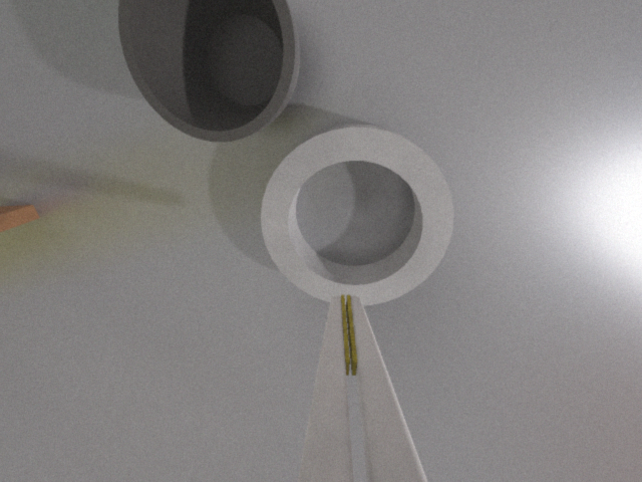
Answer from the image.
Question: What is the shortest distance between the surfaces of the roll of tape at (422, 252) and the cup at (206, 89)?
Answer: 17 mm

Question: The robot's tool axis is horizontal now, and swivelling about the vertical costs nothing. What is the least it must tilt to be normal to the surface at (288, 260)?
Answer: 90°

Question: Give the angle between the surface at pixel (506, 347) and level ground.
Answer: 0°

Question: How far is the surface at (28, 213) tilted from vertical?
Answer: 0°

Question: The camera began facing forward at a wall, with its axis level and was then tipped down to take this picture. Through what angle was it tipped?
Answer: 64°

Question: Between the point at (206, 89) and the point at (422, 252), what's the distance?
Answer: 147 mm

